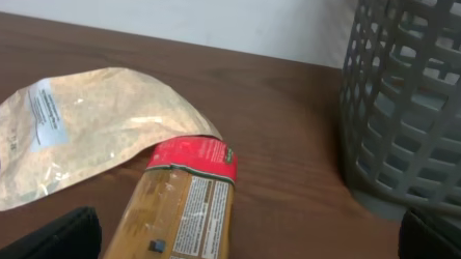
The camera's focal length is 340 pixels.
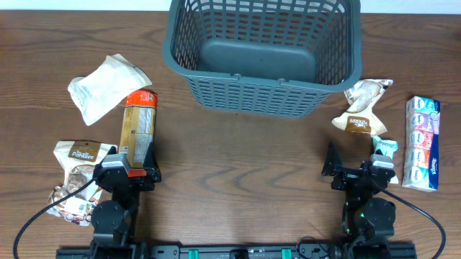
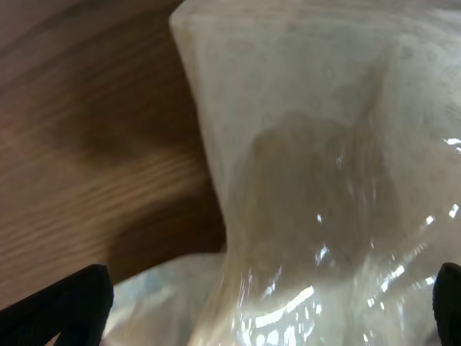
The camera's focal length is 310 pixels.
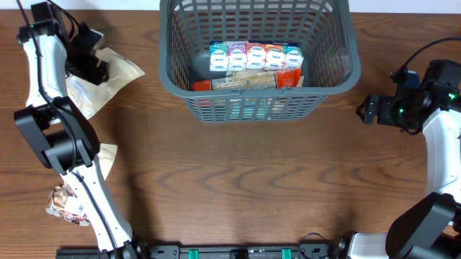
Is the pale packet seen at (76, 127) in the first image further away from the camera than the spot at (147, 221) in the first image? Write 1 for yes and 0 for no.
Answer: 1
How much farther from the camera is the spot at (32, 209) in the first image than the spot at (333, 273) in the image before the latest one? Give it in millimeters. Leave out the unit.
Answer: 141
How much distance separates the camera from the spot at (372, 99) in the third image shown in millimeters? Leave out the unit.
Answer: 126
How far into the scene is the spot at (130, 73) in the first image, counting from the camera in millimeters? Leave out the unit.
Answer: 383
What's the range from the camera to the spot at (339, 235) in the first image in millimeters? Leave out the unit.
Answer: 310
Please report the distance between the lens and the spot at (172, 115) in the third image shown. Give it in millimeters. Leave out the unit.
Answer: 147
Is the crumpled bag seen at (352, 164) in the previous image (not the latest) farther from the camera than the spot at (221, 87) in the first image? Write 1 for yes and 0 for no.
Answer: 0
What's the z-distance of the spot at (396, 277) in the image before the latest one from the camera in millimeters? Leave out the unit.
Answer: 139
